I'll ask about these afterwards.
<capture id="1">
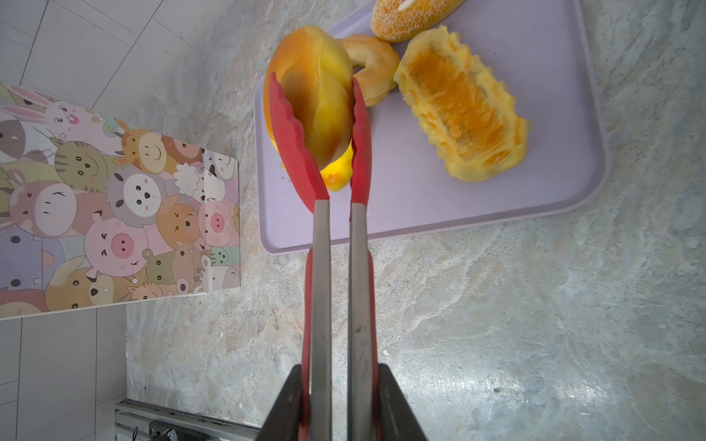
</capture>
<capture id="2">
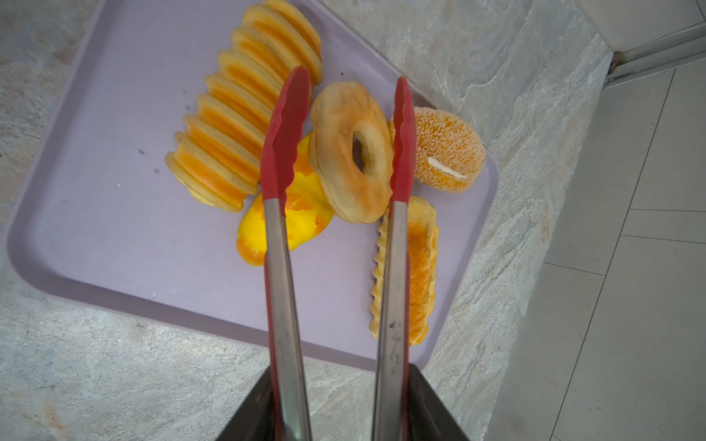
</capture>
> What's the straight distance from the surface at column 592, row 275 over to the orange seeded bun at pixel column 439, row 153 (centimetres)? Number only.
36.3
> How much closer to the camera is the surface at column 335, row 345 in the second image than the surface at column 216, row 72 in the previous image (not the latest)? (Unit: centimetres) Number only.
22.7
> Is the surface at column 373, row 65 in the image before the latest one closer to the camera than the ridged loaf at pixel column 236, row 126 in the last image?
nope
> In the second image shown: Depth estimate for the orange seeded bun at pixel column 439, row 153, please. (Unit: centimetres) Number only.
22.1
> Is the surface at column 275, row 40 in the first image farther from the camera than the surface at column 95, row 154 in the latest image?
yep
